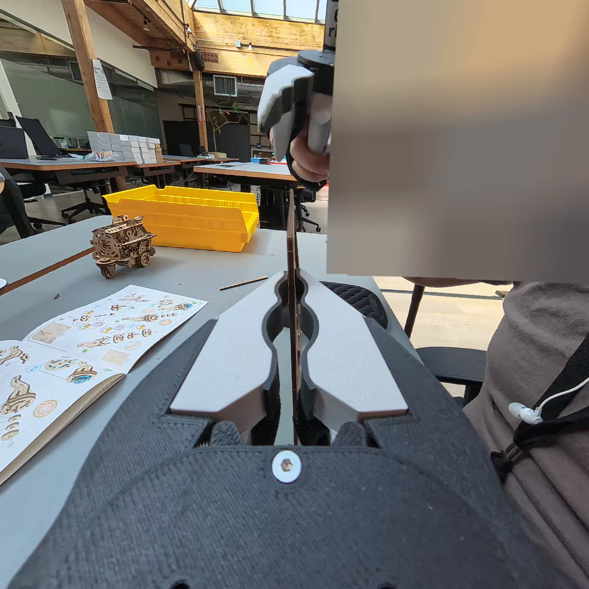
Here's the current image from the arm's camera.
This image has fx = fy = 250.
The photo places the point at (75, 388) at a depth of 22 cm.
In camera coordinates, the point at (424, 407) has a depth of 6 cm.
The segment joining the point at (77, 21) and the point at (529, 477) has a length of 548 cm.
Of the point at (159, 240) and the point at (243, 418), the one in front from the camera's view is the point at (243, 418).
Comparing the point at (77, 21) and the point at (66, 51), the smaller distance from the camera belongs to the point at (77, 21).
